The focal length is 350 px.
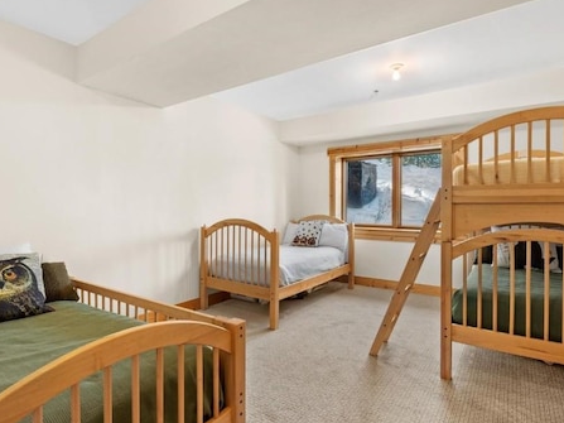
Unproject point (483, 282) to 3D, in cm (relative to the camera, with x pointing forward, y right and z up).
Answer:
(260, 146, -51)

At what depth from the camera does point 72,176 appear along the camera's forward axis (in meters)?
2.50

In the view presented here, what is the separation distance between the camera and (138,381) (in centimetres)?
91

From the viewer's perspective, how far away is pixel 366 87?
3493 mm

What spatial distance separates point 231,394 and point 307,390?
0.92m

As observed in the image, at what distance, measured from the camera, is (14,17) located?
6.95ft

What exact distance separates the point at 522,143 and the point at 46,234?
4.41 m

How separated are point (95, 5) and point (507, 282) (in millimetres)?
3212

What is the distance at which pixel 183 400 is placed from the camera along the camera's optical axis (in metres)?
1.09

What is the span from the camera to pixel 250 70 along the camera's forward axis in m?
2.34

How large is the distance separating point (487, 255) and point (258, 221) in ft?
8.21

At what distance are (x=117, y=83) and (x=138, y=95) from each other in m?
0.25

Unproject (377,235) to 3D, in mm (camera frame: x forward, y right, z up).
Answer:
(4504, 1218, -307)

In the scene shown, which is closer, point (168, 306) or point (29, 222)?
point (168, 306)

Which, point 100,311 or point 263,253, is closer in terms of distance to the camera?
point 100,311

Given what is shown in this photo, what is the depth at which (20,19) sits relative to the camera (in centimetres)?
215

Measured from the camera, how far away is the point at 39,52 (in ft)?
7.64

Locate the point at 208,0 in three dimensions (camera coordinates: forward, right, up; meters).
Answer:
(1.72, -0.37, 1.05)

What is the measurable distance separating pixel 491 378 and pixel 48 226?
305 centimetres

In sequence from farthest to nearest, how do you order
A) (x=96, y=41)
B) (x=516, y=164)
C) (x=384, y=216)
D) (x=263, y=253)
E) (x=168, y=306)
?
(x=384, y=216) → (x=263, y=253) → (x=96, y=41) → (x=516, y=164) → (x=168, y=306)

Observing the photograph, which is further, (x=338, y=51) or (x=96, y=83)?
(x=96, y=83)

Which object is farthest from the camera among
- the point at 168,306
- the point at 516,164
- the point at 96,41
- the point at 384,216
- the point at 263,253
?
the point at 384,216

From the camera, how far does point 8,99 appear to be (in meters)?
2.17
